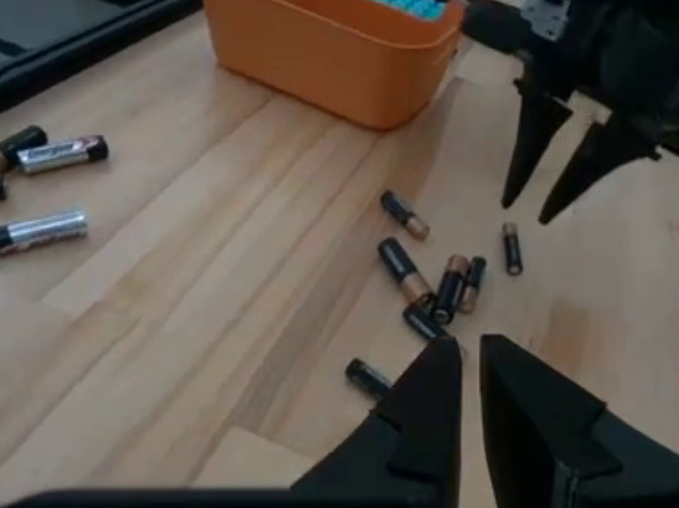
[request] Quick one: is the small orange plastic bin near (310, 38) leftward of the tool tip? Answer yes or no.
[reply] yes
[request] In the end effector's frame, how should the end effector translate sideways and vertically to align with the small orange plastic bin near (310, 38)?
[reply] left: 83 millimetres / up: 64 millimetres
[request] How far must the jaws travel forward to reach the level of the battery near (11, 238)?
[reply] 191 millimetres
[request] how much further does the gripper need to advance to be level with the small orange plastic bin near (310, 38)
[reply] 358 millimetres
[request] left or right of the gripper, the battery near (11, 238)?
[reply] left
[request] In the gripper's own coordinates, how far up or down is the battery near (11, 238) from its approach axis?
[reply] down: 36 millimetres
